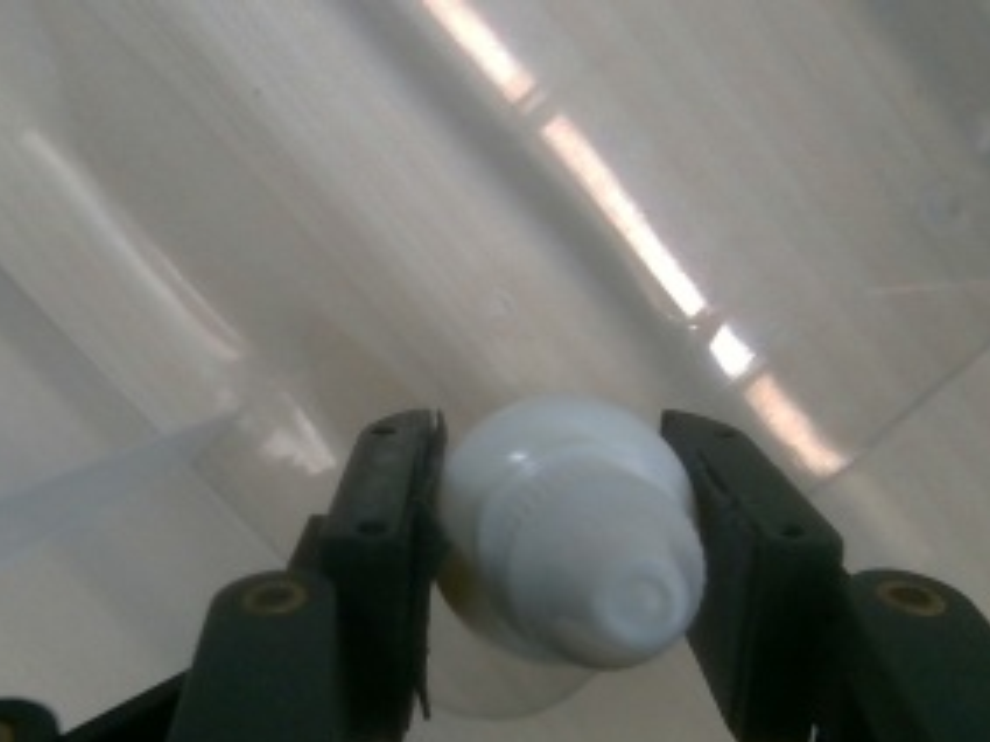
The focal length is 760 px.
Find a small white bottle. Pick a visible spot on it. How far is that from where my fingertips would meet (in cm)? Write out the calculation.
Where the fingertips would meet: pixel (534, 463), depth ~ 11.2 cm
Small white bottle: pixel (571, 579), depth ~ 7.1 cm
Ahead = object depth - fingertip depth = 7.1 - 11.2 = -4.1 cm
Right of the fingertips ~ 0.0 cm
Down from the fingertips ~ 0.8 cm
Straight-line distance = sqrt(ahead**2 + right**2 + down**2) = sqrt((-4.1)**2 + 0.0**2 + 0.8**2) = 4.2 cm
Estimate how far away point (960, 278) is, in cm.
15.2
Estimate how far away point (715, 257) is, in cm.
15.2
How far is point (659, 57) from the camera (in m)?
0.146
